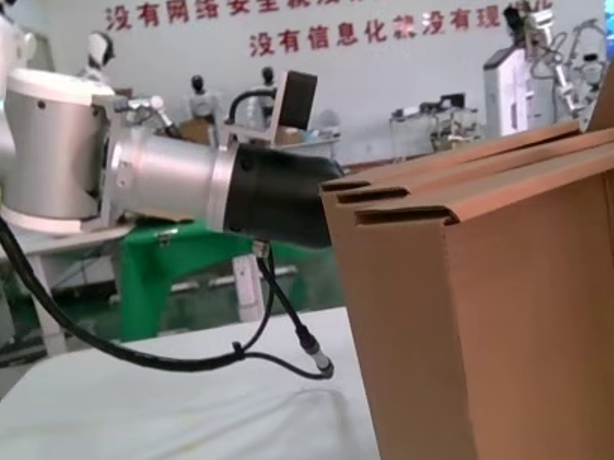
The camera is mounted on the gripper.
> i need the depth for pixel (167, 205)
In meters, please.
Roughly 0.455 m from the viewpoint.
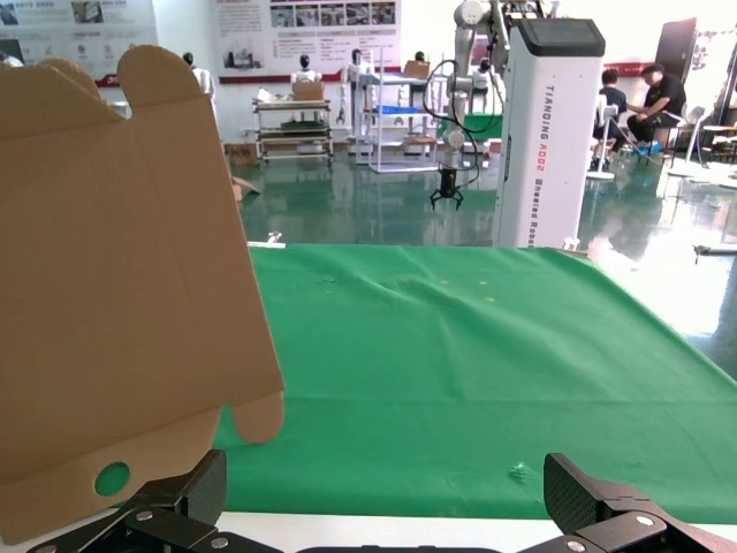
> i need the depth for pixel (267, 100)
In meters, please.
Roughly 5.262 m from the viewpoint.
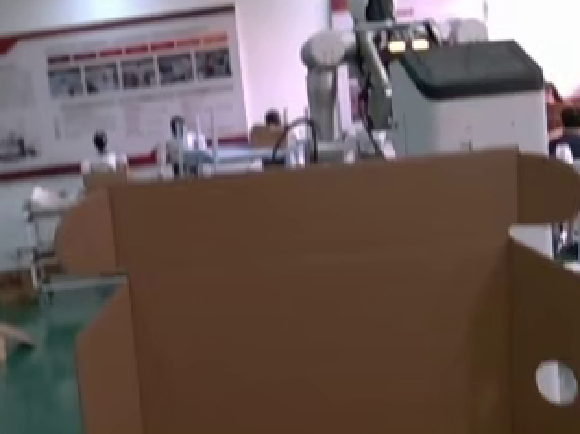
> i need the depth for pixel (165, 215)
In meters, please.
Roughly 0.369 m from the viewpoint.
